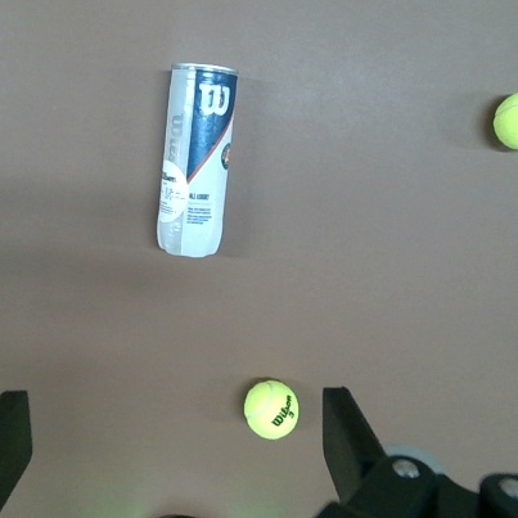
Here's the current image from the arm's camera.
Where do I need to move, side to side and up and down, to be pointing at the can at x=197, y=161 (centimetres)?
0.1 cm to the right; 7.4 cm up
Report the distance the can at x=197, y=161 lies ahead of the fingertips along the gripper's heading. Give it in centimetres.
approx. 38.2 cm
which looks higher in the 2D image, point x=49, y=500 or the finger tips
the finger tips
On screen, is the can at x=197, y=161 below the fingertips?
no
